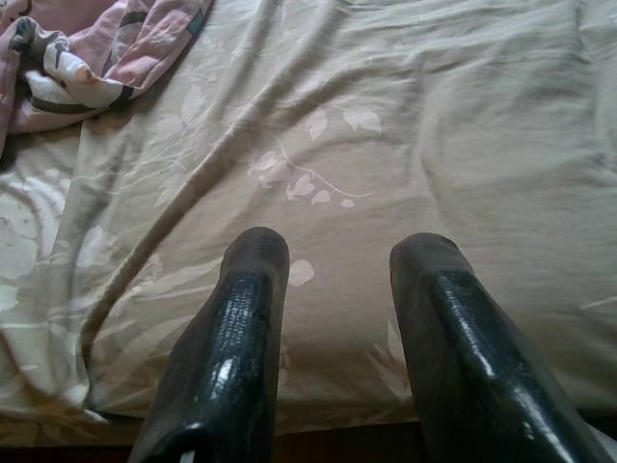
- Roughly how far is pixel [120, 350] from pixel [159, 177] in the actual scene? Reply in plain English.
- It comes to 15.8 centimetres.
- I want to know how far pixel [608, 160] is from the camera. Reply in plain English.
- It's 29.1 centimetres away.
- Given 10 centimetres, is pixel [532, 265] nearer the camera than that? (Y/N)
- N.
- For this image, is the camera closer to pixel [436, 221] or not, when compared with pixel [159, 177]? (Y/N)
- Y.
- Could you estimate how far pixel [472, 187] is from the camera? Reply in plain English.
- Its depth is about 30.4 centimetres.
